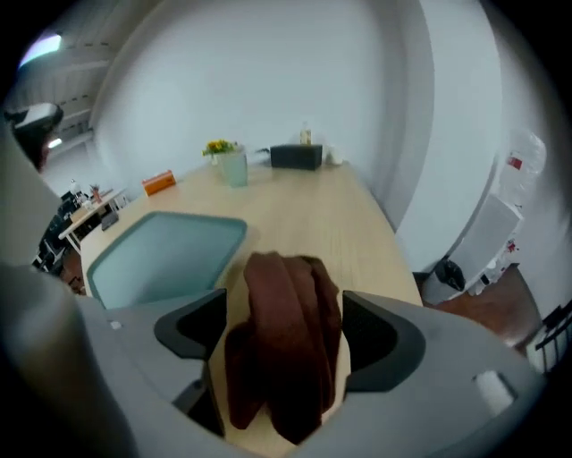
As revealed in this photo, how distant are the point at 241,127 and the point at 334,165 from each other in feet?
2.195

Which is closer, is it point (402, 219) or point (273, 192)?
point (273, 192)

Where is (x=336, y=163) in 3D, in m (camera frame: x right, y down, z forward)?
(0.256, -0.309, 0.602)

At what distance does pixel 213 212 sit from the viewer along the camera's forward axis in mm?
284

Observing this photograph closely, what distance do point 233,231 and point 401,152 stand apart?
0.955 meters

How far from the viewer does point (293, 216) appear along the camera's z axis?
25.4 cm

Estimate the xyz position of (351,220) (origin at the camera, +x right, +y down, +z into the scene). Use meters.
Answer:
(0.124, -0.010, 0.234)

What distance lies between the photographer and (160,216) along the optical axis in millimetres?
283

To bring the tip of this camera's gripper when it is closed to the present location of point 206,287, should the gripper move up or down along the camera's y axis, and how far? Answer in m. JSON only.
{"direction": "down", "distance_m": 0.023}

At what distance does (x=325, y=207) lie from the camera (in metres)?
0.278

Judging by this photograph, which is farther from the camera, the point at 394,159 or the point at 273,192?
the point at 394,159

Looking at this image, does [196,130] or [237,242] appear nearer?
[237,242]

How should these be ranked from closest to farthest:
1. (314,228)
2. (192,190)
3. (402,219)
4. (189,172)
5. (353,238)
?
(353,238) < (314,228) < (192,190) < (402,219) < (189,172)

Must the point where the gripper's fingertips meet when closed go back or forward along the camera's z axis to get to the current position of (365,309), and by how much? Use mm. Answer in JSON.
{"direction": "back", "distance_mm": 52}

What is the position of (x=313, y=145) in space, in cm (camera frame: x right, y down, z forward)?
(13.1, -36.8, 55.2)

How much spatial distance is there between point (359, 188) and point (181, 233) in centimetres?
46.2

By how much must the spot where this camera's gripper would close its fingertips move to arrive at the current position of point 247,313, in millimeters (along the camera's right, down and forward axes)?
(-30, 33, 9)

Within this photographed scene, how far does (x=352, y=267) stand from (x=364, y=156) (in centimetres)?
80.9

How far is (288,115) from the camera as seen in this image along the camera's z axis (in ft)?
2.192

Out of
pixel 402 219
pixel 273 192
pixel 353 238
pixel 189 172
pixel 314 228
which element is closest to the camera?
pixel 353 238

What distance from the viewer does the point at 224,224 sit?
9.17 inches

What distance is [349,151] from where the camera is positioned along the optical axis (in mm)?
697

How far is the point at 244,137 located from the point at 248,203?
0.766 meters

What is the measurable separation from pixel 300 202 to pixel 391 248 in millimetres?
199

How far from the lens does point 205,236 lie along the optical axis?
0.216 meters

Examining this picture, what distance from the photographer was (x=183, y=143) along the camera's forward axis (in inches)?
35.98

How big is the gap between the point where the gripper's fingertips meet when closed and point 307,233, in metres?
0.118
